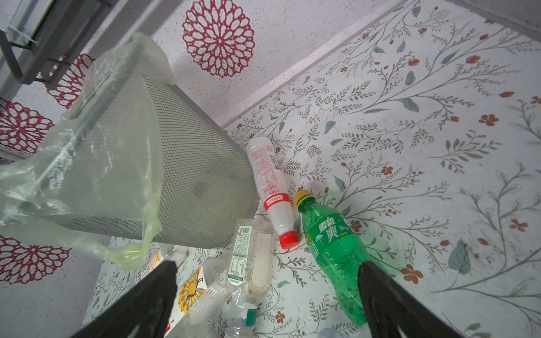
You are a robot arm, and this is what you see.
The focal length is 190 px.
**For the green bottle seen at (335, 244) and the white bottle seen at (271, 184), which is farther from the gripper's fingertips?**
The white bottle.

**Do your fingertips sit left of the cap seen at (290, 241)?**
Yes.

**which way does the white bottle seen at (271, 184) move in the image to get to the cap seen at (290, 241), up or down?**
Down.

**Would the fingertips undershoot the cap seen at (290, 241) if the gripper advanced 33 centimeters?**
No.

